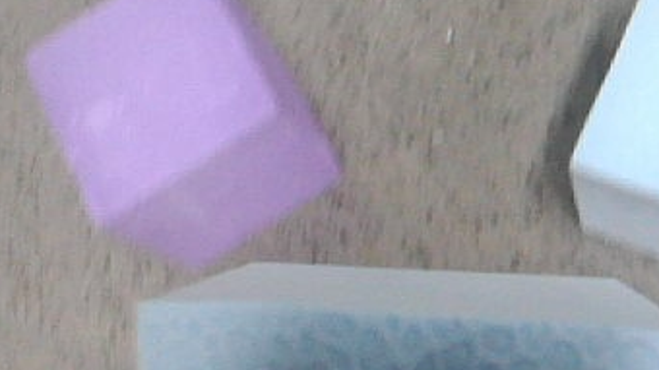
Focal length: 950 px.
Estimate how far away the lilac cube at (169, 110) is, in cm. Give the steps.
Actual size ≈ 8.2 cm
Opposite edges: (101, 4), (249, 234)
Size in pixels = sqrt((249 - 101)^2 + (234 - 4)^2) = 274 px
Distance from the camera = focal length * actual size / size in pixels = 950 * 8.2 / 274 = 28.4 cm
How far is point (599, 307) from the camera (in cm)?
11.1
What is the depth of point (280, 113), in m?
0.259
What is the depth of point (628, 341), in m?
0.094
